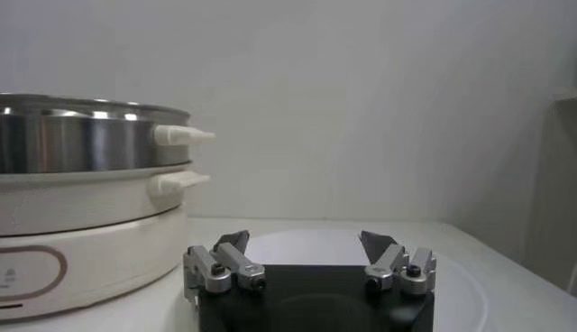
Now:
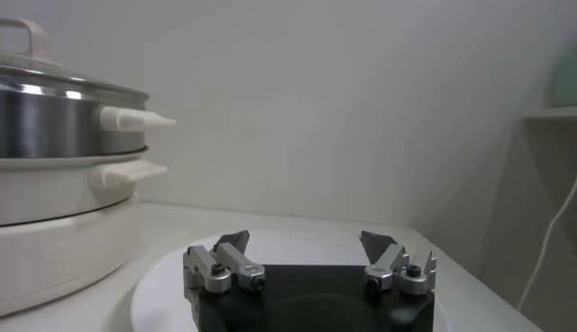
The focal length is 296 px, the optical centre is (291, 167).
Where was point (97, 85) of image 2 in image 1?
[149, 107]
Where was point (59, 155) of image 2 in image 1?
[124, 168]
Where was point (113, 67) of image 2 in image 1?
[154, 96]
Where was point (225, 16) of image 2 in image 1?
[249, 40]
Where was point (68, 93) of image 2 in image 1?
[126, 115]
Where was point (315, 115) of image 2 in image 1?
[339, 121]
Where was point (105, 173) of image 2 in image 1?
[160, 181]
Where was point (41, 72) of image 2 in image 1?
[106, 100]
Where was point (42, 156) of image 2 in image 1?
[111, 169]
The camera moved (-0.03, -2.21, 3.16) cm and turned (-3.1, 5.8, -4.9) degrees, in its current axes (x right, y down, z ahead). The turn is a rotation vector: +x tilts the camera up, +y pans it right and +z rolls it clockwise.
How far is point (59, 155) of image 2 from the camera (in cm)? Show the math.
Same point in image 1: (124, 168)
Lens distortion: small
With the camera's turn undone = (124, 168) rotated by (3.1, -5.8, 4.9) degrees = (83, 135)
Disparity in x = 83 - 59 = 24 px
Pixels from centre = 83 - 291 = -208 px
Depth = (focal length * move right - pixels from centre * move ahead) / disparity = (296 * (-0.03) - (-208) * 3.16) / 24 = (-8.88 - (-657.28)) / 24 = 648.4 / 24 = 27.0 cm
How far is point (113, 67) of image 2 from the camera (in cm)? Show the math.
Same point in image 1: (154, 96)
Lens distortion: small
With the camera's turn undone = (154, 96) rotated by (3.1, -5.8, 4.9) degrees = (121, 61)
Disparity in x = 121 - 113 = 8 px, too small to triangulate
Depth by eye: about 60.5 cm
